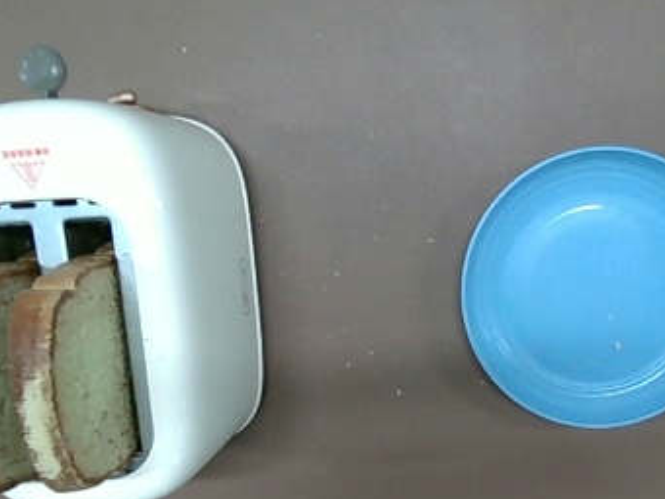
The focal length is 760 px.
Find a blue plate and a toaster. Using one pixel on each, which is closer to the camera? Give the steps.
Blue plate: at (603, 274), depth ≈ 54.6 cm
Toaster: at (51, 177), depth ≈ 38.1 cm
Depths: 38.1 < 54.6
Closer to the camera: toaster
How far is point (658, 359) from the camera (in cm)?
55.6
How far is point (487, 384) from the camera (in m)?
0.57
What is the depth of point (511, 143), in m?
0.53
